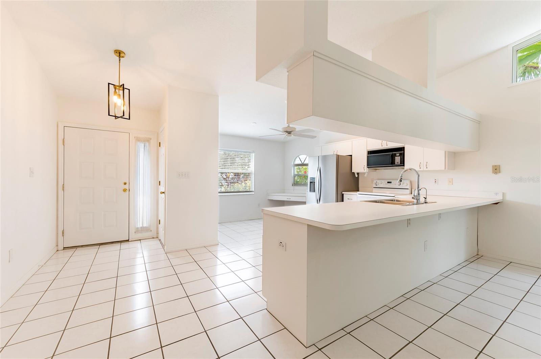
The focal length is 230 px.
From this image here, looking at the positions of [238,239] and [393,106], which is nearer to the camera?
[393,106]

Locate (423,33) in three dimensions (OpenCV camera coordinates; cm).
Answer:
(156, -150, 234)

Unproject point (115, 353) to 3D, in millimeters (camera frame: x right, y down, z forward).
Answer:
(-1010, 1132, 1483)

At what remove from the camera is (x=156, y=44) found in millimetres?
2471

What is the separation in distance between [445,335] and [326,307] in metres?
0.89

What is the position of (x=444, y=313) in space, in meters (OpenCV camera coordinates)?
(1.47, 1.13, 1.93)

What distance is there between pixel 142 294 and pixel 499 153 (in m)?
4.84

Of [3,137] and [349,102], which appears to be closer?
[349,102]

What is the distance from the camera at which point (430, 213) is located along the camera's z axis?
6.46ft

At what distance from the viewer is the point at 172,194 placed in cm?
358

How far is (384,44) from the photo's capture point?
8.64ft

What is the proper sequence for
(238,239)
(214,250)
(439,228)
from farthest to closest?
1. (238,239)
2. (214,250)
3. (439,228)

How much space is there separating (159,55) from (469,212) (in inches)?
181

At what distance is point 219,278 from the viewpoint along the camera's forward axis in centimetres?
263

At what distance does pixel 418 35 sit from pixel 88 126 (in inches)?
197

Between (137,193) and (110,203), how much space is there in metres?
0.45

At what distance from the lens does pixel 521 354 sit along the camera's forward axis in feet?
4.83

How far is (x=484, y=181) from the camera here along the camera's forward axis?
3334 millimetres

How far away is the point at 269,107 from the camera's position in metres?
4.41

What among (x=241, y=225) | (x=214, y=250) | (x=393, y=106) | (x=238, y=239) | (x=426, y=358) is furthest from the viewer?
(x=241, y=225)

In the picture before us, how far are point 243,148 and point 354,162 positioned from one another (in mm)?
3298

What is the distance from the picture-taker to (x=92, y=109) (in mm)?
4051

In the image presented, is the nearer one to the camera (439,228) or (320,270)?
(320,270)
